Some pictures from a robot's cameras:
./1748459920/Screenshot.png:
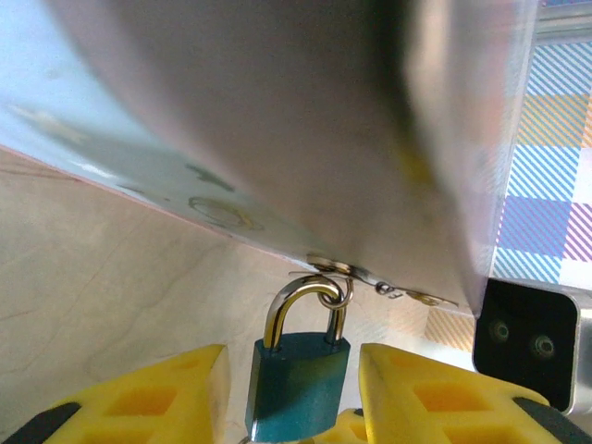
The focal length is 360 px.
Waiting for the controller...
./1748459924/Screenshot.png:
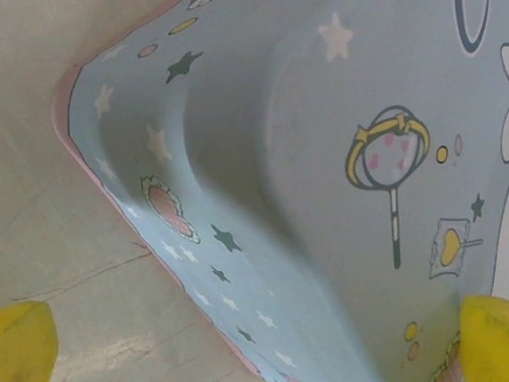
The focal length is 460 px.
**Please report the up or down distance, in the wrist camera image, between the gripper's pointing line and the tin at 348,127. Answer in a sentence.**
In the wrist camera image, the vertical offset of the tin at 348,127 from the gripper's pointing line is 47 millimetres up.

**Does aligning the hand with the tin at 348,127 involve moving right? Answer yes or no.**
Yes.

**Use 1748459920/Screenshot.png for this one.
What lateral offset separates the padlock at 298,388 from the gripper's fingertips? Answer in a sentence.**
For the fingers to line up with the padlock at 298,388, the hand should shift 1 millimetre right.

